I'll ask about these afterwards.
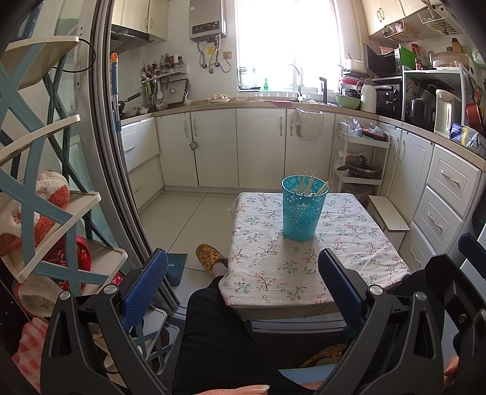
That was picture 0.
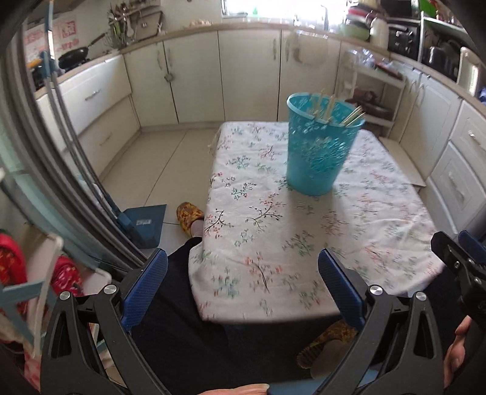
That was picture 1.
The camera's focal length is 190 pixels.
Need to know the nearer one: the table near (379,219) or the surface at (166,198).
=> The table near (379,219)
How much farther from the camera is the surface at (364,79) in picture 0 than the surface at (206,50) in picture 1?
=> 16.4 cm
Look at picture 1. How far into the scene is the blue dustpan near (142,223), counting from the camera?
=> 78.8 cm
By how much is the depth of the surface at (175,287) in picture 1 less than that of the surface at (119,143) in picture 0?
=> 25.9 cm
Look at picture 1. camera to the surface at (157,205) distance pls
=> 88.4 cm
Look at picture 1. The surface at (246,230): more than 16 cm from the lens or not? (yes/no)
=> Yes
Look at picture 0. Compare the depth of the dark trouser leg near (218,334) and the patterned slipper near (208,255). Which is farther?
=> The patterned slipper
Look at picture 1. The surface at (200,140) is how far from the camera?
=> 123.7 cm
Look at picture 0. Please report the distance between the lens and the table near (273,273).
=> 41.3 cm
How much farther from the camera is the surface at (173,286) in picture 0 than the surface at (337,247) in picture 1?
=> 57.1 cm
